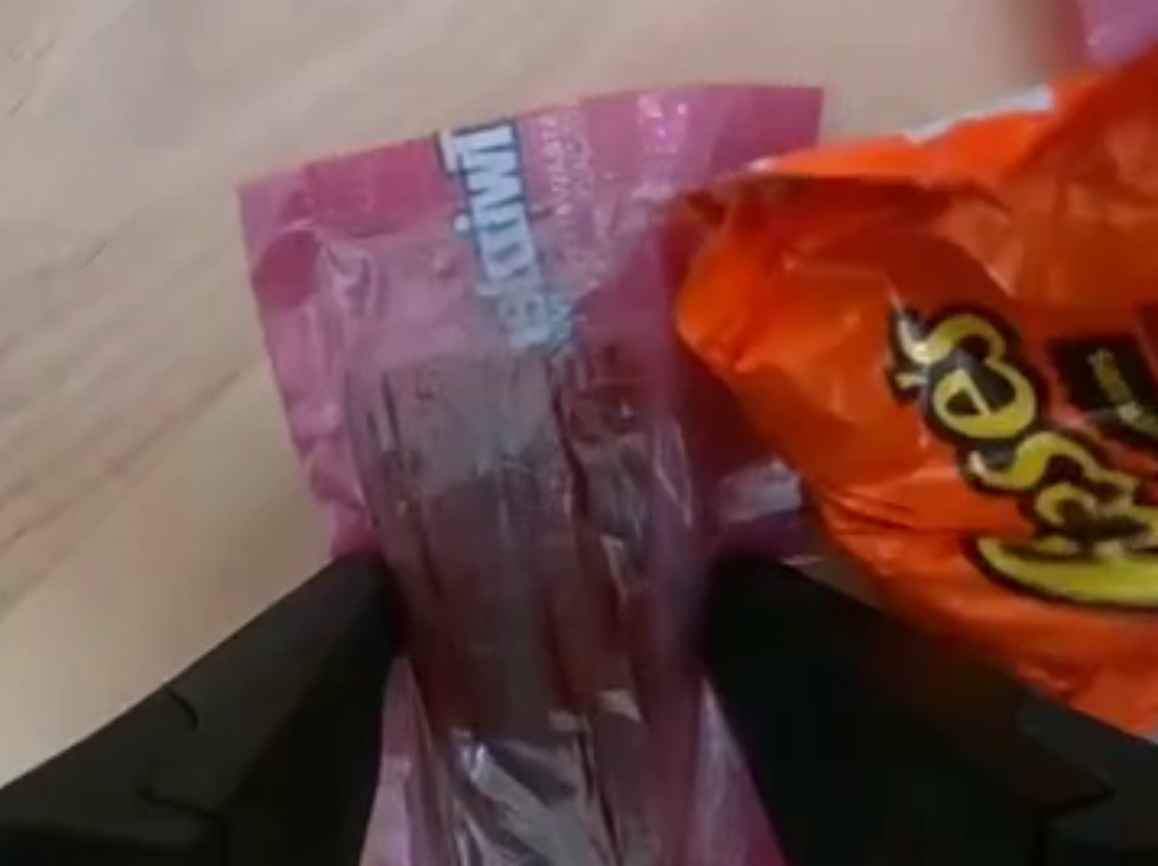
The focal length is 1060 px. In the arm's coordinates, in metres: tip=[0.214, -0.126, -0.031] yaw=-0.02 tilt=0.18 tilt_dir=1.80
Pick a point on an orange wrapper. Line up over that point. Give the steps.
Orange wrapper: at (1062, 413)
Going straight down, the gripper lands at: (550, 607)
Offset right in the picture ~ 0.034 m
Offset up in the picture ~ 0.026 m
Picture right, in the arm's axes = (cos(yaw), sin(yaw)) = (cos(-0.02), sin(-0.02)) = (1.000, -0.020)
Picture up, in the arm's axes = (-sin(yaw), cos(yaw)) = (0.020, 1.000)
Move = offset right * picture right + offset up * picture up = 0.034 * (1.000, -0.020) + 0.026 * (0.020, 1.000) = (0.035, 0.025) m
Goal = tip + move = (0.214, -0.126) + (0.035, 0.025) = (0.249, -0.101) m
Distance to move = sqrt(0.035**2 + 0.025**2) = 0.043 m
Lined up to begin with (within 0.02 m)? 0.043 >= 0.02, so no
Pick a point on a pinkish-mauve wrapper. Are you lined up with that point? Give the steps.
Pinkish-mauve wrapper: at (527, 381)
Going straight down, the gripper lands at: (550, 607)
Offset right in the picture ~ -0.004 m
Offset up in the picture ~ 0.026 m
Picture right, in the arm's axes = (cos(yaw), sin(yaw)) = (cos(-0.02), sin(-0.02)) = (1.000, -0.020)
Picture up, in the arm's axes = (-sin(yaw), cos(yaw)) = (0.020, 1.000)
Move = offset right * picture right + offset up * picture up = -0.004 * (1.000, -0.020) + 0.026 * (0.020, 1.000) = (-0.003, 0.026) m
Goal = tip + move = (0.214, -0.126) + (-0.003, 0.026) = (0.211, -0.100) m
Distance to move = sqrt((-0.003)**2 + 0.026**2) = 0.026 m
Lined up (within 0.02 m)? 0.026 >= 0.02, so no
